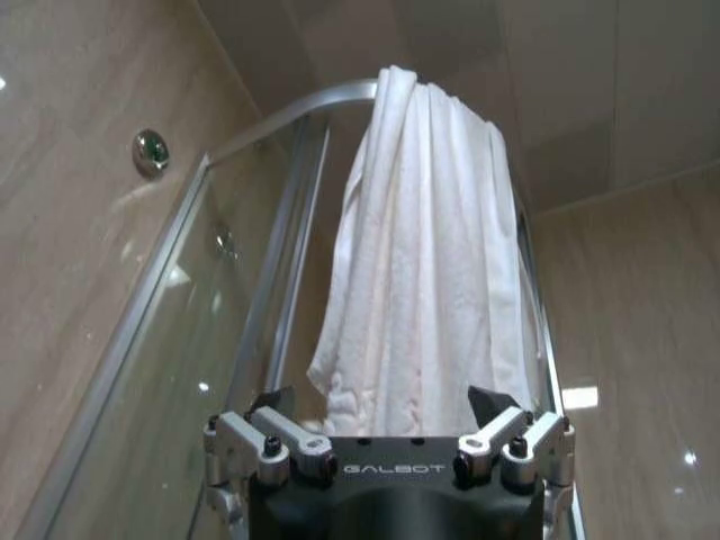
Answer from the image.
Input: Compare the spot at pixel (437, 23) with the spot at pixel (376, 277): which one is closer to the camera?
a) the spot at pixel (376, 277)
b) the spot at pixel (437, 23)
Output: a
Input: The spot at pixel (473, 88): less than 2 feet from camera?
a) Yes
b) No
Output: b
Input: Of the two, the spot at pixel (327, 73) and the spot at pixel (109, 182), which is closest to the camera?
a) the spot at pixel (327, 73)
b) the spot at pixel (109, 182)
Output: b
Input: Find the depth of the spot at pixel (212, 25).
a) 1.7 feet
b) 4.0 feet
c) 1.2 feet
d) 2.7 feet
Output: b
